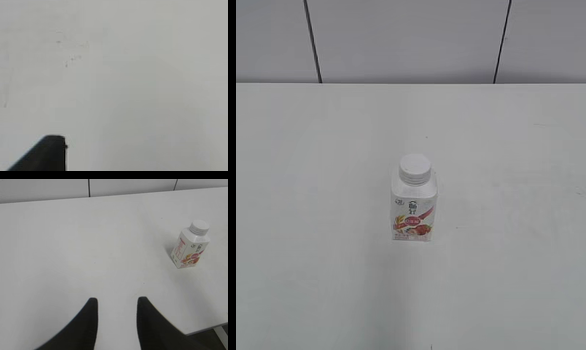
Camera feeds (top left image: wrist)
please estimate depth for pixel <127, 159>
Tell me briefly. The range from the camera to pixel <127, 159> is 38.3 centimetres.
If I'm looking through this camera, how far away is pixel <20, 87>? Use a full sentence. The estimated depth of pixel <20, 87> from the camera is 44.9 centimetres.
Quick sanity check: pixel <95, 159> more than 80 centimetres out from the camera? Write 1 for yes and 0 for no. 0
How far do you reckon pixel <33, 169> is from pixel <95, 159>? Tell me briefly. The distance separating pixel <33, 169> and pixel <95, 159> is roughly 29.4 centimetres.
